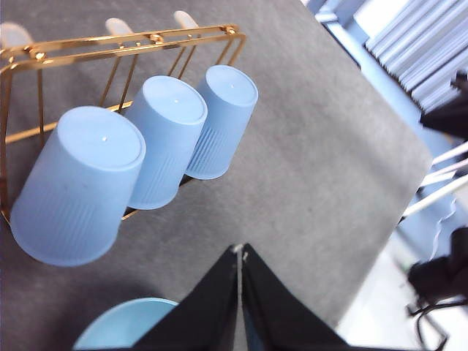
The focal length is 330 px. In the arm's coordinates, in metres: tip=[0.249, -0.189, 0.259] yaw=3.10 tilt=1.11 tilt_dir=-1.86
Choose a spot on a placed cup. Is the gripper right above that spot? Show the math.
Placed cup: at (69, 208)
Spot straight below the gripper: below the picture
Offset right in the picture ≈ -0.072 m
Offset up in the picture ≈ 0.072 m
Picture right, in the arm's axes = (cos(yaw), sin(yaw)) = (cos(3.10), sin(3.10)) = (-0.999, 0.042)
Picture up, in the arm's axes = (-sin(yaw), cos(yaw)) = (-0.042, -0.999)
Move = offset right × picture right + offset up × picture up = -0.072 × (-0.999, 0.042) + 0.072 × (-0.042, -0.999) = (0.069, -0.075) m
Goal = tip + move = (0.249, -0.189) + (0.069, -0.075) = (0.318, -0.264) m
Distance to move = √(0.069² + (-0.075)²) = 0.102 m
Lined up (within 0.02 m)? 0.102 ≥ 0.02, so no
